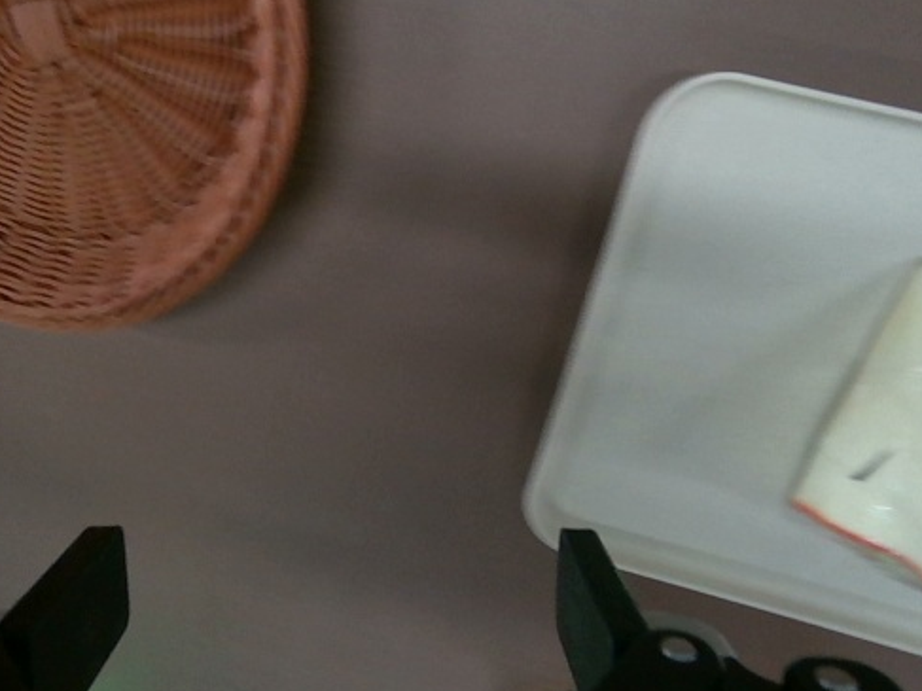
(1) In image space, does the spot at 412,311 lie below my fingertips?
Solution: Nope
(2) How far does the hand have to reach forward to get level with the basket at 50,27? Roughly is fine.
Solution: 0.23 metres
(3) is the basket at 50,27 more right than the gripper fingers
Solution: Nope
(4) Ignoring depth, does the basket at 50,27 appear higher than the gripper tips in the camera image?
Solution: Yep
